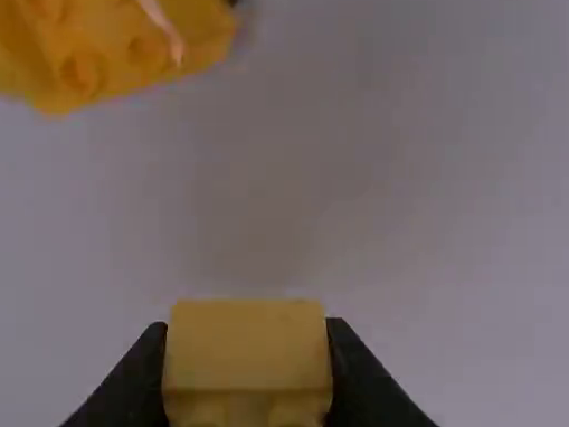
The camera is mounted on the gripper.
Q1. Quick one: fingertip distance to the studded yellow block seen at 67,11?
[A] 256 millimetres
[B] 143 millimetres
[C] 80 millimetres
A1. [C]

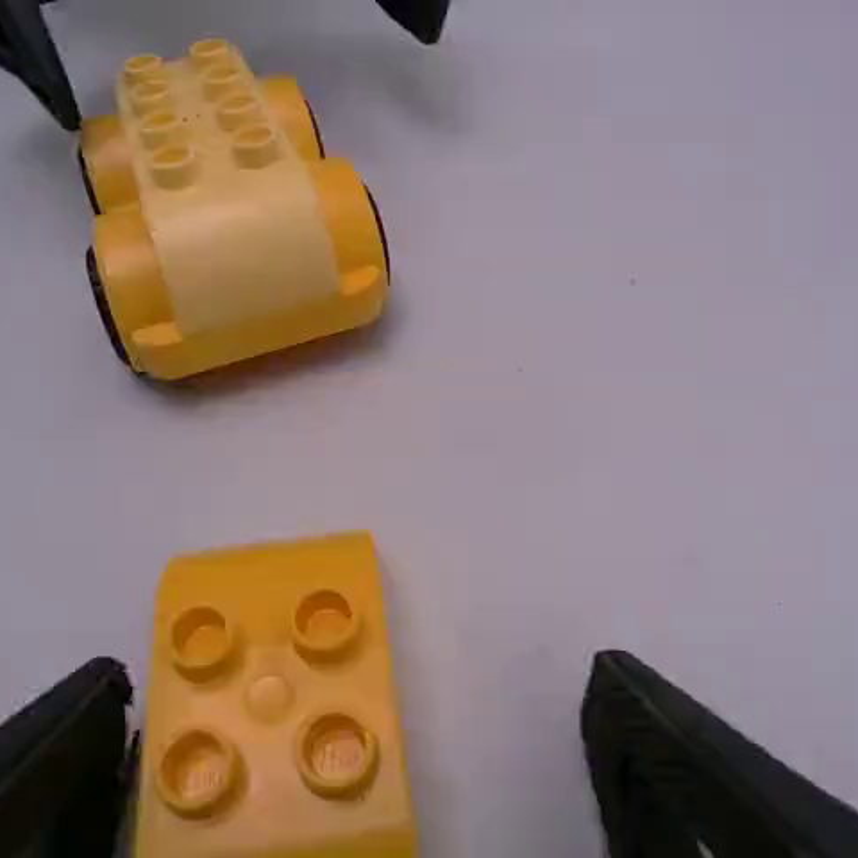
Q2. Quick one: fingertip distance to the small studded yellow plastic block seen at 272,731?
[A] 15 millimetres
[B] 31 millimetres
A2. [A]

